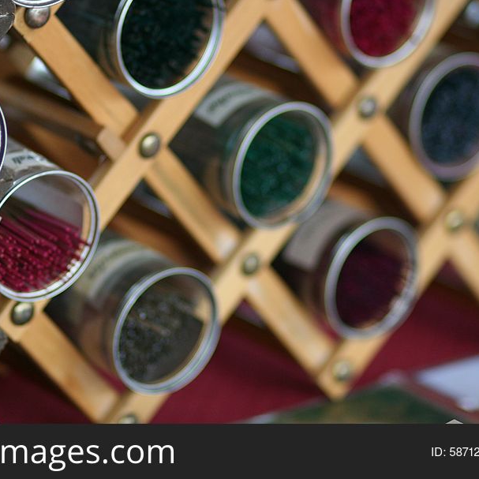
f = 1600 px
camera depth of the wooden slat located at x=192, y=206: 46 inches.
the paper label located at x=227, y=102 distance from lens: 46 inches.
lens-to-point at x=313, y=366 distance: 50 inches.
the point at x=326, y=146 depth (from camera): 46 inches.
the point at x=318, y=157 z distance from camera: 46 inches.
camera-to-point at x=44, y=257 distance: 41 inches.
